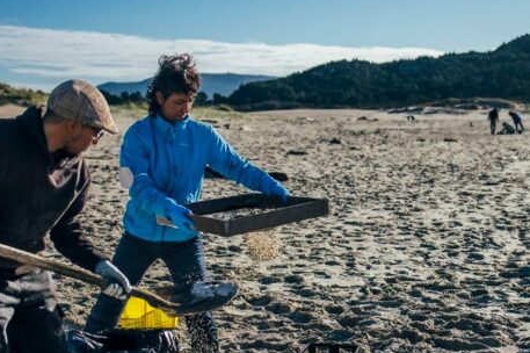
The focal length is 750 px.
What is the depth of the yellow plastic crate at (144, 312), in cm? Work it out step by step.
Edge pixels: (119, 317), (180, 318)
Actual size ≈ 38.1 cm
Size in the image = √((180 - 119)² + (318 - 317)²) = 61 px
Depth = focal length × actual size / size in the image = 750 × 38.1 / 61 = 468.4 cm
